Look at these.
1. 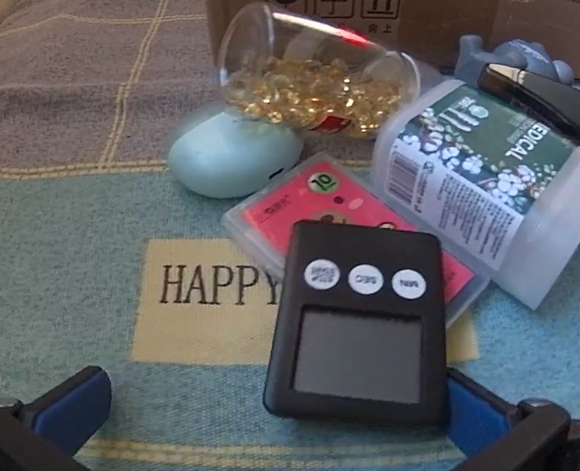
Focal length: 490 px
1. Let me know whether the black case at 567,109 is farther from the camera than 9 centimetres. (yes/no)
Yes.
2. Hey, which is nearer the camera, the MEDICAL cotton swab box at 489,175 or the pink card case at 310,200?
The MEDICAL cotton swab box.
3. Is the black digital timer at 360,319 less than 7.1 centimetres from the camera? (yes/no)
No.
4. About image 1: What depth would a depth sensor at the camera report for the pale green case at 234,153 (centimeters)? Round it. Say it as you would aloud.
Nineteen centimetres.
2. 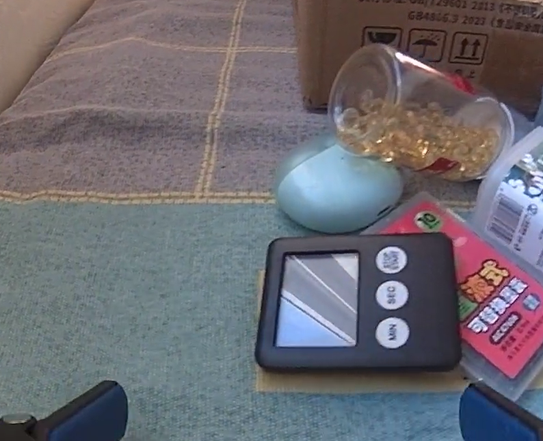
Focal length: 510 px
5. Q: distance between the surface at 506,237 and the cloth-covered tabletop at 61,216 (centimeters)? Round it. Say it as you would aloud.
Nineteen centimetres.
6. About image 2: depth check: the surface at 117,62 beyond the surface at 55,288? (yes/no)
Yes.
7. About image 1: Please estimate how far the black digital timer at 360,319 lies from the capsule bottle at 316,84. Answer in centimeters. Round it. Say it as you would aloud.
Nine centimetres.
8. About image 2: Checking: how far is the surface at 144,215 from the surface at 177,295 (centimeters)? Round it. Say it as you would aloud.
Five centimetres.
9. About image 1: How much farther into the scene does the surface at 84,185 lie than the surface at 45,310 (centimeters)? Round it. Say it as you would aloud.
Four centimetres.
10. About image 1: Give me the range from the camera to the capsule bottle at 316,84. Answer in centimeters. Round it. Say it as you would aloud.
Eighteen centimetres.
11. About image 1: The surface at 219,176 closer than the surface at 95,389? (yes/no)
No.
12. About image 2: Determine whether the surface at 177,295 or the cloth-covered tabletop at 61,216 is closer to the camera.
The surface at 177,295.
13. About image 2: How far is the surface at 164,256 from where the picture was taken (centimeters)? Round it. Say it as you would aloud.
Twenty-one centimetres.
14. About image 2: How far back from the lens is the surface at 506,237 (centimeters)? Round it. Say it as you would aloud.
Nineteen centimetres.
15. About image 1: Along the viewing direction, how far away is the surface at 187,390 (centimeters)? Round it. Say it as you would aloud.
Fifteen centimetres.
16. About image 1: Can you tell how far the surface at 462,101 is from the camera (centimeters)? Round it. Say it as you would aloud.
Eighteen centimetres.
